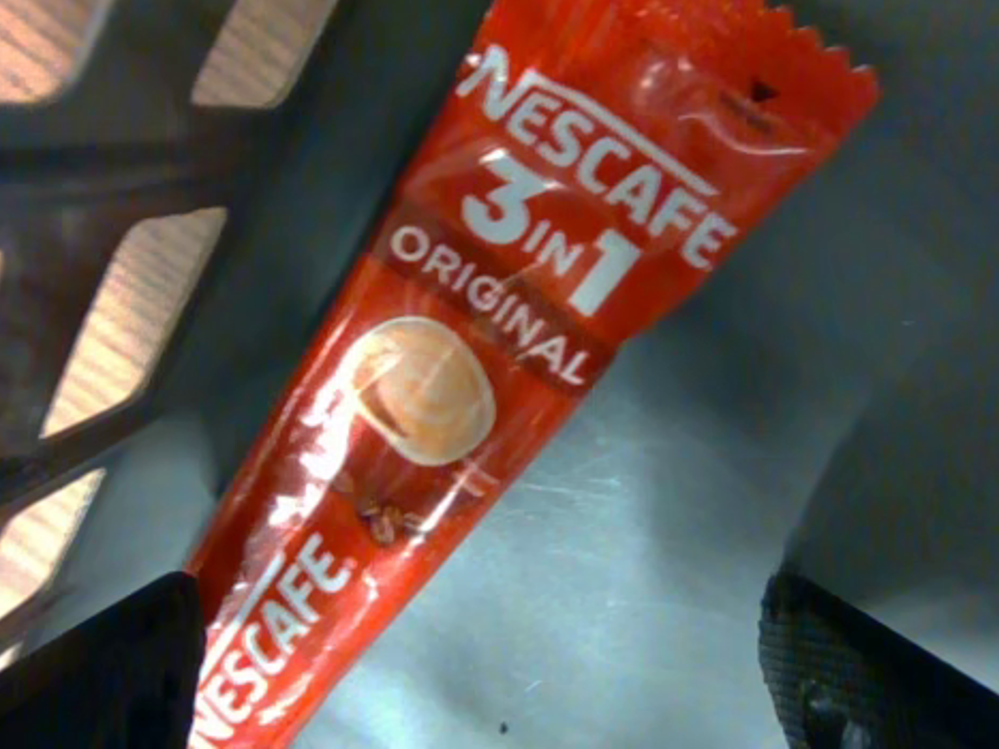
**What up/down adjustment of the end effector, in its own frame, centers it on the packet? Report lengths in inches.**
2.6 inches up

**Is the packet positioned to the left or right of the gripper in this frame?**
right

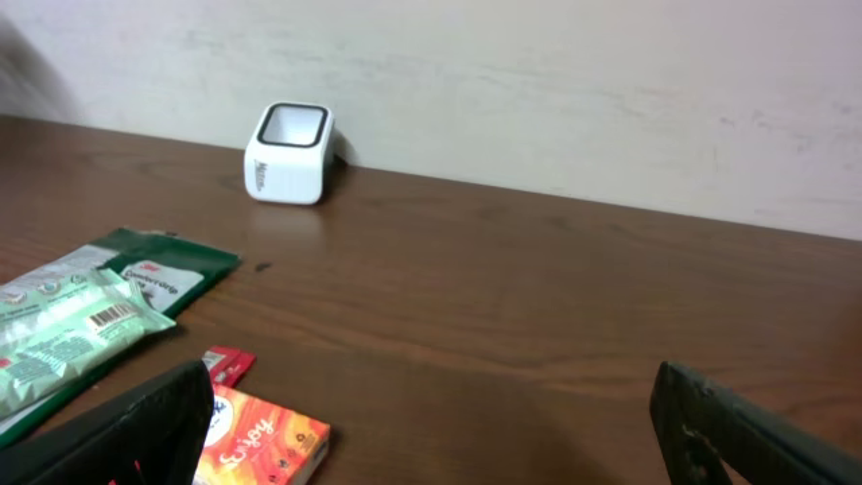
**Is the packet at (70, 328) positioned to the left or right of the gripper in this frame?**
left

